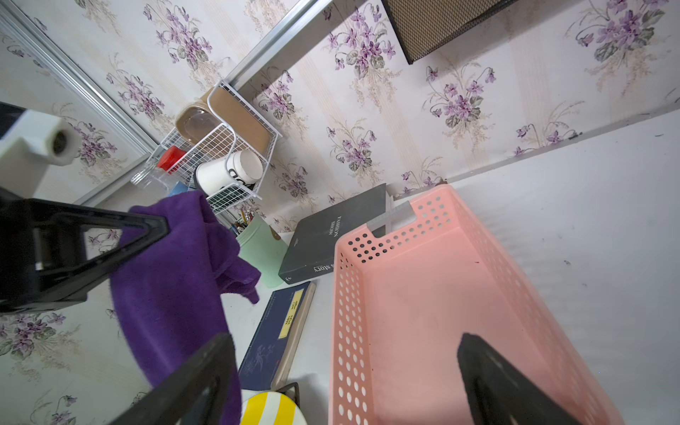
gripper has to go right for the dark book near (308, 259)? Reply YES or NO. NO
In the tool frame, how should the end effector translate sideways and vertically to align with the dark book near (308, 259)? 0.078 m left, 0.235 m down
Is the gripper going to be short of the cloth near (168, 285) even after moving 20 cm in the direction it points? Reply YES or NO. NO
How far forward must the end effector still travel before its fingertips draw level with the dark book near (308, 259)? 0.364 m
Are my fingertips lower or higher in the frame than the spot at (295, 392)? Higher
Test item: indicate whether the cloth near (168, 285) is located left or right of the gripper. Left
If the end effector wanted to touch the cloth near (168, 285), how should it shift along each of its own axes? 0.144 m left, 0.051 m down, 0.086 m forward
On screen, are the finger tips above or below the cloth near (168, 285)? Below
